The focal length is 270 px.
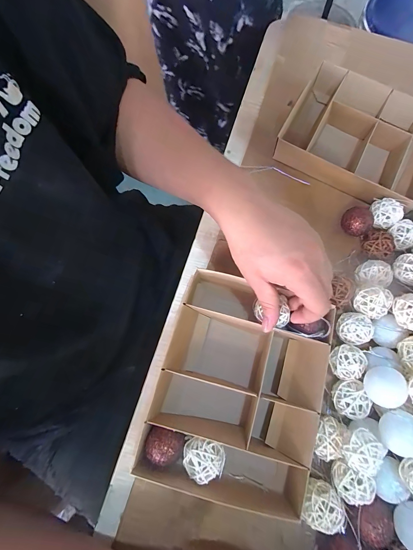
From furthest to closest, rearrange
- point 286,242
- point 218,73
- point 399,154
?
point 218,73
point 399,154
point 286,242

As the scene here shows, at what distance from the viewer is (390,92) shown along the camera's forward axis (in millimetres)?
368

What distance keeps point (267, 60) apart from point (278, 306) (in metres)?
0.446

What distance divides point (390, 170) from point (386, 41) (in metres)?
0.257

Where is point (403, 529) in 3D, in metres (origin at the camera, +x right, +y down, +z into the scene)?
(0.184, 0.237, 0.234)

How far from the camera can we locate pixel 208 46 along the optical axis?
53.6cm

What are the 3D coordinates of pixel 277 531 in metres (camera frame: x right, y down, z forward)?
(0.075, 0.269, 0.275)

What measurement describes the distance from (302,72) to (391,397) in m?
0.515

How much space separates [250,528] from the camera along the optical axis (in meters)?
0.276

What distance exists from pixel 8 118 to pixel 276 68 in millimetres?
470

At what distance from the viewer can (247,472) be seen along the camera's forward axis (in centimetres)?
28.4

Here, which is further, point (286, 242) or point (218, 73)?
point (218, 73)

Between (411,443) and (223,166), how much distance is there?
12.59 inches

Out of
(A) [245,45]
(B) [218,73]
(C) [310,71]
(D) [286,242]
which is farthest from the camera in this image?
(B) [218,73]

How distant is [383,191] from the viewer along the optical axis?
331 millimetres

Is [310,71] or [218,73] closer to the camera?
[310,71]

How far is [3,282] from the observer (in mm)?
228

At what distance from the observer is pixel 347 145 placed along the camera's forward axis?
0.412 metres

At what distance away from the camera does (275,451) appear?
27.4 centimetres

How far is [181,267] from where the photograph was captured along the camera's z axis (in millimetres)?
425

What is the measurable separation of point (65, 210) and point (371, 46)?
1.929ft

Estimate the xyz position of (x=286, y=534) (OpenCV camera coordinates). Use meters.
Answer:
(0.084, 0.271, 0.273)

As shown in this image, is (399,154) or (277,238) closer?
(277,238)
